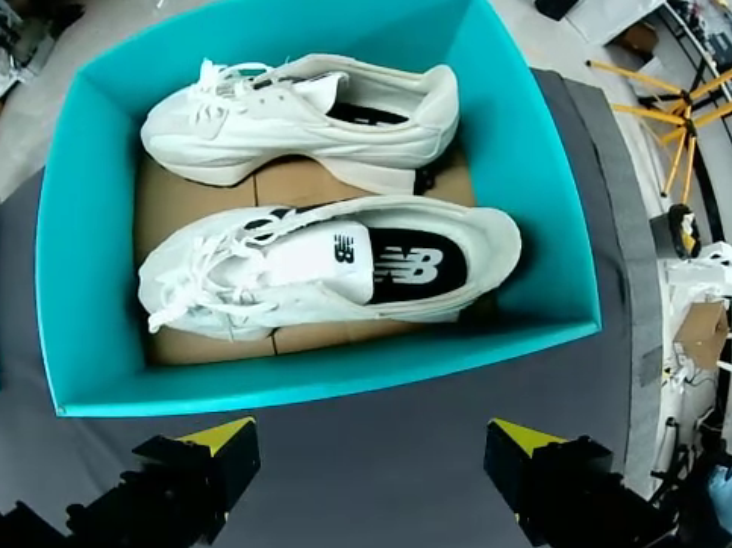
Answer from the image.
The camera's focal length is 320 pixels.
distance camera pixel 379,67
Answer:
approximately 21.3 cm
the depth at pixel 331,80?
Answer:
approximately 19.4 cm
If I drew a straight line from pixel 379,67 to pixel 420,200, how long would it be?
Answer:
approximately 12.0 cm
Estimate the true distance between pixel 573,433 and pixel 632,395.
Answer:
approximately 12.2 cm
What's the length of the vector from pixel 493,379 to pixel 373,53?
Answer:
approximately 35.5 cm
